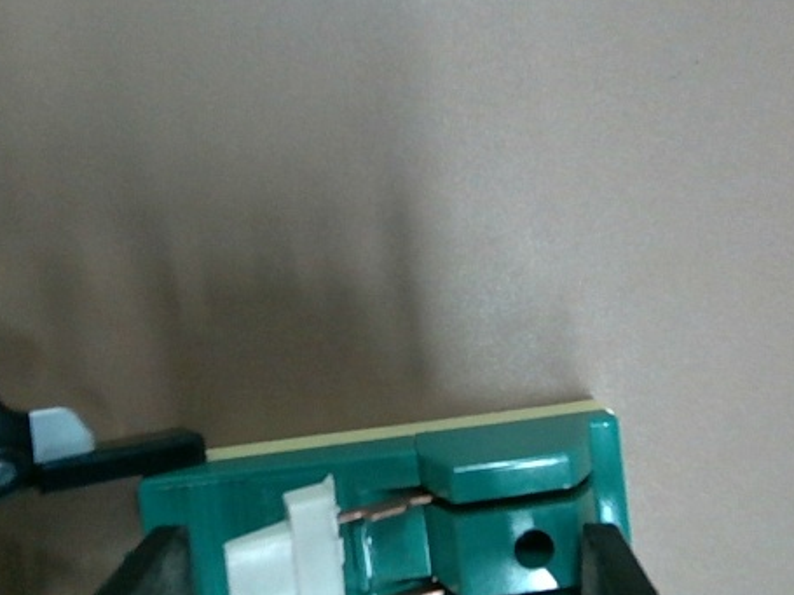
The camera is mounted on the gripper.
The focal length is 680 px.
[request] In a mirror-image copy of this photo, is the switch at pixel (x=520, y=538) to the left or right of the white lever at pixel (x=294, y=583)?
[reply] Left.
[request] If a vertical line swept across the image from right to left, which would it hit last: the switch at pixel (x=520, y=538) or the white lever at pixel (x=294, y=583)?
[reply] The white lever.
